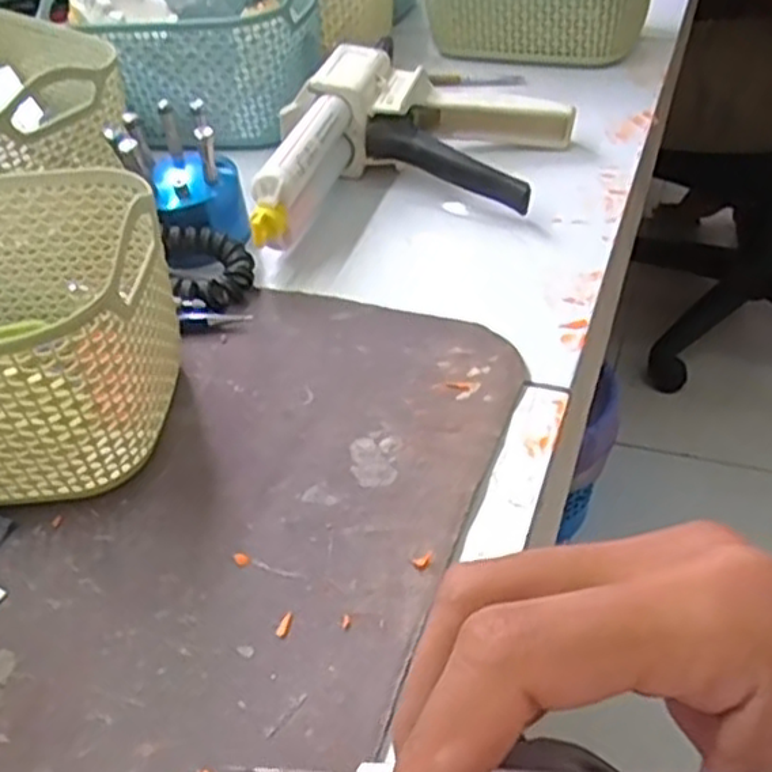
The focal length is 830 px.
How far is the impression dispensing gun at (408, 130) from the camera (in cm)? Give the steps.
Opposite edges: (255, 176), (573, 129)
Real size ≈ 17.7 cm
Size in the image = √((573 − 255)² + (176 − 129)²) = 321 px
Depth = focal length × real size ÷ size in the image = 830 × 17.7 ÷ 321 = 45.8 cm
